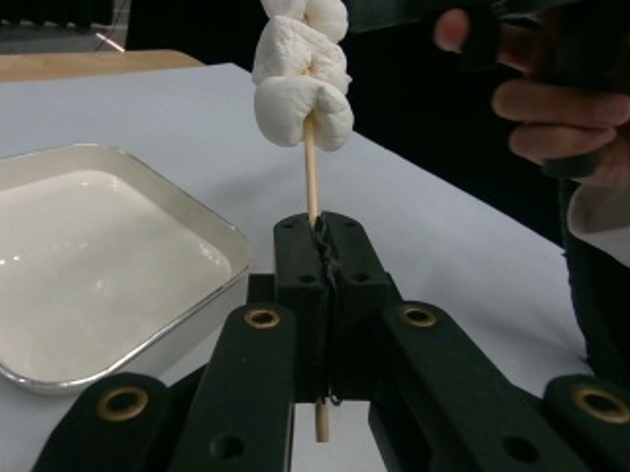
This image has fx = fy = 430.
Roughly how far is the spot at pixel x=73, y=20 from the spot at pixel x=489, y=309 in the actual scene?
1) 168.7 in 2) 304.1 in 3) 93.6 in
3
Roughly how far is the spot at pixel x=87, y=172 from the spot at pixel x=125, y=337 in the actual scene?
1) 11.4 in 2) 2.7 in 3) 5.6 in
3
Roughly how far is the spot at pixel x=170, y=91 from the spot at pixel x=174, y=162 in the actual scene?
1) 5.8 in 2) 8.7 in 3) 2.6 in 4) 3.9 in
1
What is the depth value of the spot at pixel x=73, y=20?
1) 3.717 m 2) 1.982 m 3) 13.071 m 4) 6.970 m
2
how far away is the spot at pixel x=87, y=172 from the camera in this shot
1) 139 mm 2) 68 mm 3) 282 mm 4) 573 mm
3
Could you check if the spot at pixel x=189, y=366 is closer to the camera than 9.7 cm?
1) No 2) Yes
1
